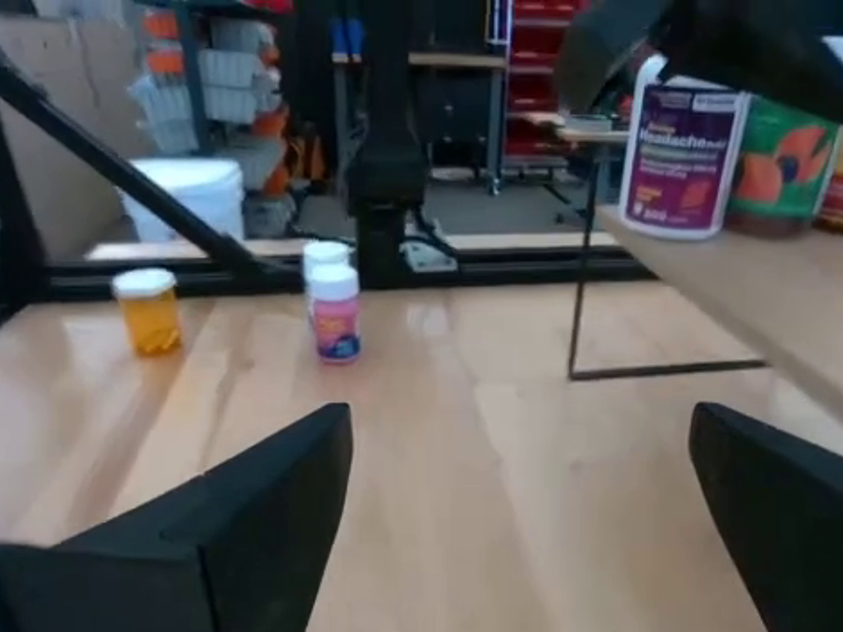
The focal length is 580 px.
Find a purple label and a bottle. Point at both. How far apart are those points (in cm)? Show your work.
Purple label: pixel (686, 113), depth ≈ 32.1 cm
Bottle: pixel (332, 278), depth ≈ 46.8 cm
Difference across the image ≈ 24.4 cm
Depth difference = 46.8 - 32.1 = 14.7 cm
Distance = sqrt(difference across the image^2 + depth difference^2) = sqrt(24.4^2 + 14.7^2) = 28.5 cm
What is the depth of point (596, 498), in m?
0.357
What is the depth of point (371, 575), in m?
0.301
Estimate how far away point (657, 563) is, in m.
0.314
